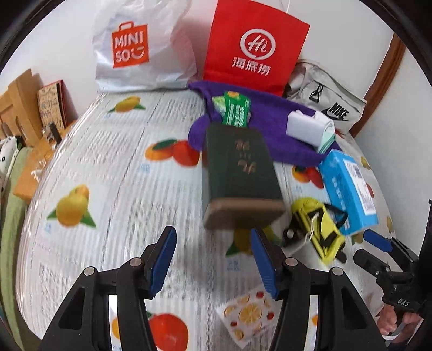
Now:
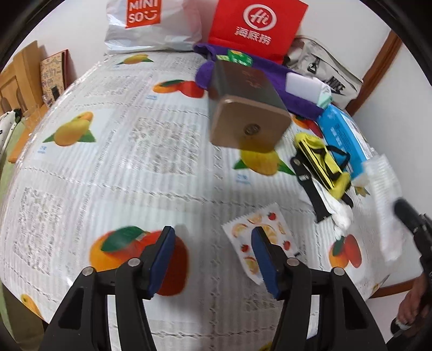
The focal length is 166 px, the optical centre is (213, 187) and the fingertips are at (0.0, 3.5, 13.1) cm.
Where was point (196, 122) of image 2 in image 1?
[190, 203]
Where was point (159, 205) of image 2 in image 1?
[162, 294]
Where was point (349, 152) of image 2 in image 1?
[348, 210]
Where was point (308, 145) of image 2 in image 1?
[304, 212]
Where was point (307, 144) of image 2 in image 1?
[304, 211]
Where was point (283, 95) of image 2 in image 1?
[283, 146]
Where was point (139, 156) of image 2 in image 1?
[139, 248]
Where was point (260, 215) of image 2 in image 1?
[248, 295]
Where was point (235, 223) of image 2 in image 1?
[225, 306]
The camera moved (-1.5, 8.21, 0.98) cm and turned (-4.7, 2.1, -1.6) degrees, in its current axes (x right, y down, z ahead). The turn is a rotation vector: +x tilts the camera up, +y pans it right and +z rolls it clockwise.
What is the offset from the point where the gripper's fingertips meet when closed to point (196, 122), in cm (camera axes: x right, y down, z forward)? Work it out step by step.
In image 1: (190, 203)
Lens distortion: small
Corrected for the turn = (190, 203) rotated by (4.7, -2.1, 1.6) degrees = (184, 189)
Parallax in y = 189 - 122 = 67 px
Pixels from centre = 189 - 187 = 2 px
Depth = (focal length * move down - pixels from centre * move ahead) / parallax = (166 * 8.21 - 2 * 0.98) / 67 = (1362.86 - 1.96) / 67 = 1360.9 / 67 = 20.3 cm
Right of the camera: about -2.1 cm
Down from the camera: about -8.4 cm
From the fingertips = (right, down, depth) - fingertips = (-2.1, -8.4, 20.3) - (0.0, 3.5, 13.1) = (-2.1, -11.9, 7.2) cm
Is that point where the fingertips would close? no
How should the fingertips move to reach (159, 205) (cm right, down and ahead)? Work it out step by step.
In image 1: (162, 294)
Lens distortion: too large to triangulate
Estimated depth: about 13.7 cm
Right of the camera = (x - centre x) * depth / focal length = (159 - 213) * 13.7 / 166 = -4.5 cm
Down from the camera = (y - centre y) * depth / focal length = (205 - 187) * 13.7 / 166 = 1.5 cm
From the fingertips = (right, down, depth) - fingertips = (-4.5, 1.5, 13.7) - (0.0, 3.5, 13.1) = (-4.5, -2.0, 0.6) cm
Is that point where the fingertips would close? maybe
